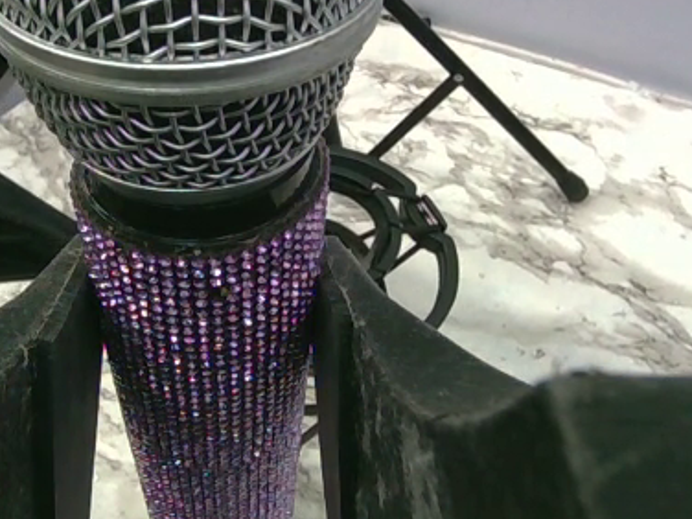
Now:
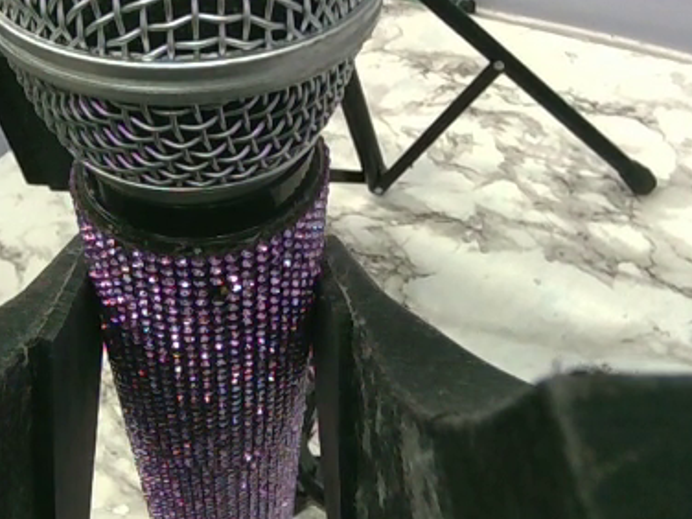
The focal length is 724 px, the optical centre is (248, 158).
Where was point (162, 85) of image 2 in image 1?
moved
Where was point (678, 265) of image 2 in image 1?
[604, 265]
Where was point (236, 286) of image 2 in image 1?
moved
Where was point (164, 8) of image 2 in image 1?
moved
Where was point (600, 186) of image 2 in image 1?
[539, 193]
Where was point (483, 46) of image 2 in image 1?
[444, 60]
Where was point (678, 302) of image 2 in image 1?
[603, 297]
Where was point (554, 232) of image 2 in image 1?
[498, 232]
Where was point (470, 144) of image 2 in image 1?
[424, 150]
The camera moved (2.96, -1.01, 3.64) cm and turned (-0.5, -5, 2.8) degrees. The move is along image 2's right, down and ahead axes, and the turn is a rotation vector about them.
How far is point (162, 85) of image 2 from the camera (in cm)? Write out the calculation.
Same point in image 1: it moved, so can't triangulate
Depth ≈ 7.7 cm
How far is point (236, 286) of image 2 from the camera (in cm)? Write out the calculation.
Same point in image 1: it moved, so can't triangulate
Depth ≈ 10.4 cm
